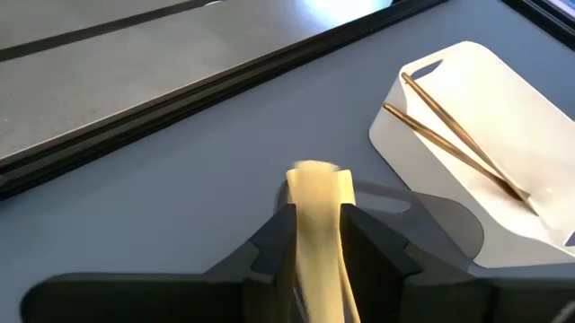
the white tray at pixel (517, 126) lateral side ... right
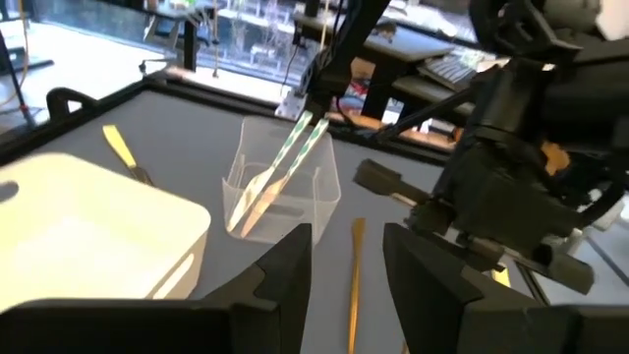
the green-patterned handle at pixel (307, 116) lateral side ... left
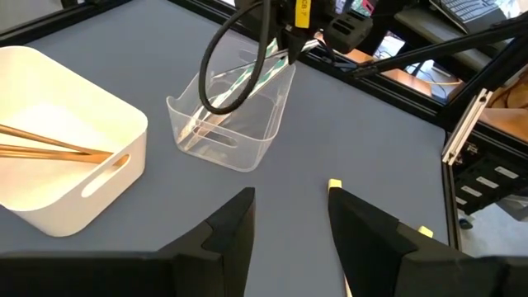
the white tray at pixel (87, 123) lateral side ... left
